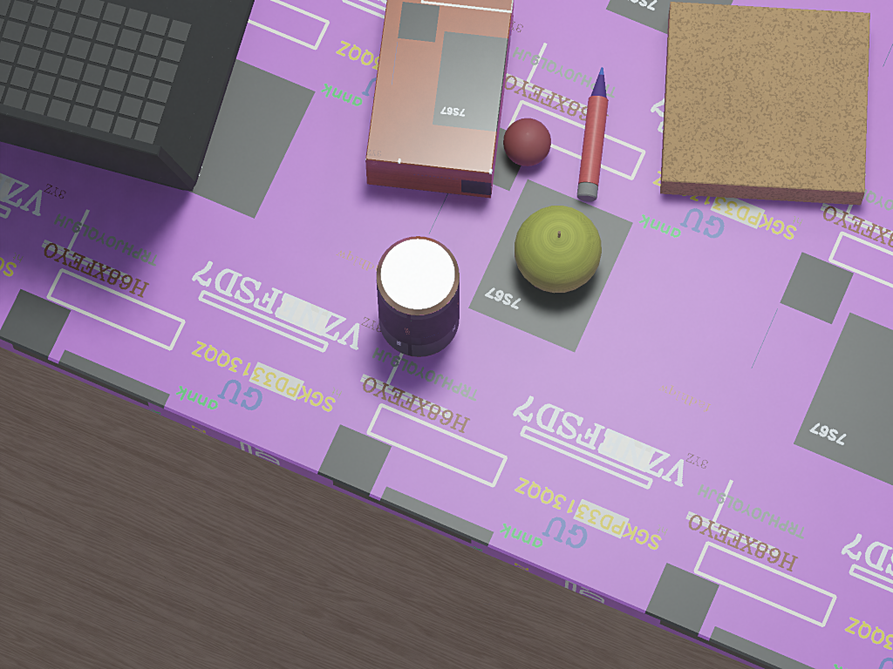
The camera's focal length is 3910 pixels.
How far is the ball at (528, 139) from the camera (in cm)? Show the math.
Real size ≈ 3.9 cm
Opposite edges: (510, 158), (543, 125)
Size in pixels = √((543 − 510)² + (158 − 125)²) = 47 px
Distance from the camera = focal length × real size / size in pixels = 3910 × 3.9 / 47 = 324.4 cm
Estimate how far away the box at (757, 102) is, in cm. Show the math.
Real size ≈ 16.8 cm
Opposite edges: (664, 97), (867, 109)
Size in pixels = √((867 − 664)² + (109 − 97)²) = 203 px
Distance from the camera = focal length × real size / size in pixels = 3910 × 16.8 / 203 = 323.6 cm
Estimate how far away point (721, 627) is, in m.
3.134
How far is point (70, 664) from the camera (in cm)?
409.1
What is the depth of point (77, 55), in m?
3.266
